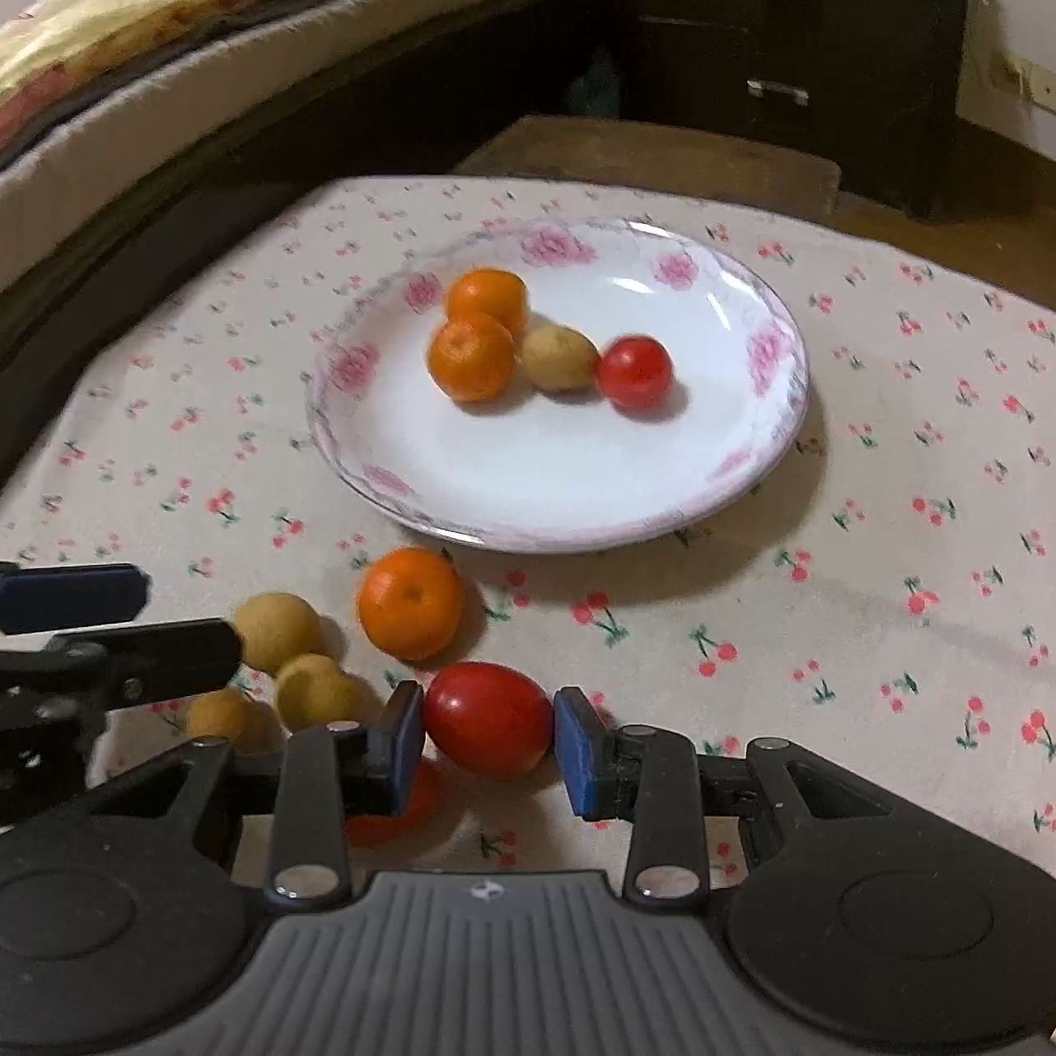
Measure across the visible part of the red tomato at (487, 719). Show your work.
Actual size ≈ 2.6 cm
Edges: (463, 768), (513, 669)
Apparent size = √((513 - 463)² + (768 - 669)²) = 111 px
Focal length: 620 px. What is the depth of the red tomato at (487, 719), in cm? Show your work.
Depth = focal length · actual size / apparent size = 620 · 2.6 / 111 = 14.5 cm
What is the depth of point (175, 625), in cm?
14.3
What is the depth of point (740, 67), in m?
0.638
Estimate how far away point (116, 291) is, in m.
0.312
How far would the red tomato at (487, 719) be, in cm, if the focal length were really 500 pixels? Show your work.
Depth = focal length · actual size / apparent size = 500 · 2.6 / 111 = 11.7 cm
